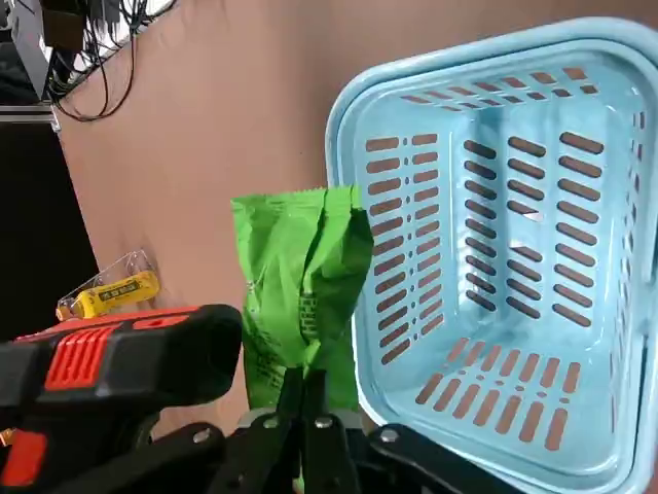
1. The blue basket at [535, 248]: more than 170 millimeters from the lens or not?
(A) Yes
(B) No
A
2. Is the green snack at [303, 283] at less than 270 millimeters from the camera?
(A) Yes
(B) No
A
3. how far away is point [642, 371] from the green snack at [303, 283]
(A) 378 millimeters
(B) 81 millimeters
(C) 226 millimeters
(D) 135 millimeters
C
